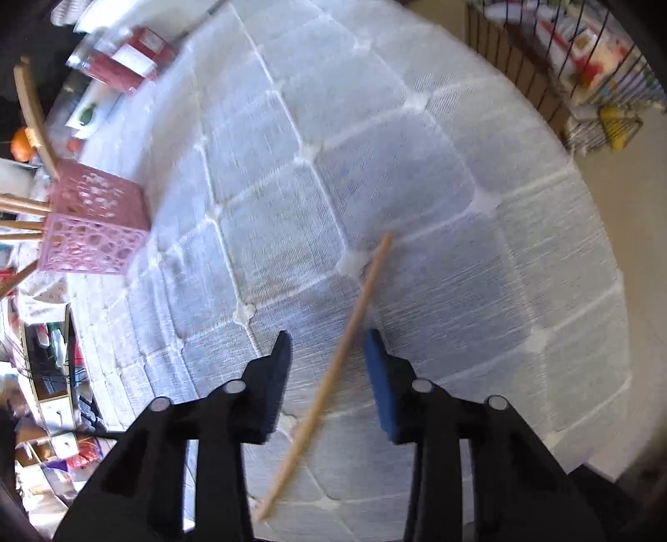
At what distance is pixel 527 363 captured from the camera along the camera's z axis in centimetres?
9.5

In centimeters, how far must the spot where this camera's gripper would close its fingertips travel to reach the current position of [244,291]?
6.2

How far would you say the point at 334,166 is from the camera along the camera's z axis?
0.134m

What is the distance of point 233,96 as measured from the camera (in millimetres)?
165

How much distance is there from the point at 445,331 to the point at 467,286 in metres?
0.024

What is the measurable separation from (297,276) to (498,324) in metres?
0.107

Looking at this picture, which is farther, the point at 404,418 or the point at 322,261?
the point at 322,261

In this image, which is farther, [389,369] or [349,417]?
[349,417]

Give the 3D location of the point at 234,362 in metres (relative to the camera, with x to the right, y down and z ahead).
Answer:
(-0.060, 0.056, 0.151)

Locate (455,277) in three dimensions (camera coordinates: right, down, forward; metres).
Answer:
(0.059, 0.001, 0.111)

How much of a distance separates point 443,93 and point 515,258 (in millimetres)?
103

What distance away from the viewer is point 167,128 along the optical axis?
193 millimetres

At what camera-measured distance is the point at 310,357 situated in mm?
133

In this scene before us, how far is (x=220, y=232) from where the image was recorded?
158mm

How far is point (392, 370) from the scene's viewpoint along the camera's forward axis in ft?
0.281

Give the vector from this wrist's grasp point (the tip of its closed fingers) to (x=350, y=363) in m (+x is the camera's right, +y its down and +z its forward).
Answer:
(0.010, 0.008, -0.005)

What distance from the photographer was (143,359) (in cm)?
18.6

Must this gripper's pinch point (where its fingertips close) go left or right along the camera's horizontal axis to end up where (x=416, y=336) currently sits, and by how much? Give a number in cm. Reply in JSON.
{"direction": "right", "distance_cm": 4.1}

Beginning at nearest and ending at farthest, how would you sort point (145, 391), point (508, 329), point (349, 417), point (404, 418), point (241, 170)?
point (404, 418)
point (508, 329)
point (349, 417)
point (241, 170)
point (145, 391)

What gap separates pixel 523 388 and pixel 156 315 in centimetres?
26.0

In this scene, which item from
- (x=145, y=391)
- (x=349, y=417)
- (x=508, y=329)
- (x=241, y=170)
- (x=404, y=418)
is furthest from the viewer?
(x=145, y=391)

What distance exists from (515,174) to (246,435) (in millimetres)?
163

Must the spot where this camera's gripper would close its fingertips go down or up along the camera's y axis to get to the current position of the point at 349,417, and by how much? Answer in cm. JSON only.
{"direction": "down", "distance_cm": 4.0}

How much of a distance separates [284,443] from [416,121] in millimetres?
207

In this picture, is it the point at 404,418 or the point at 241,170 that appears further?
the point at 241,170

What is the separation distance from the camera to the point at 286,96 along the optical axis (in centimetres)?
14.8

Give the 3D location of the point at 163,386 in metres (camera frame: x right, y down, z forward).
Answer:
(-0.146, 0.097, 0.177)
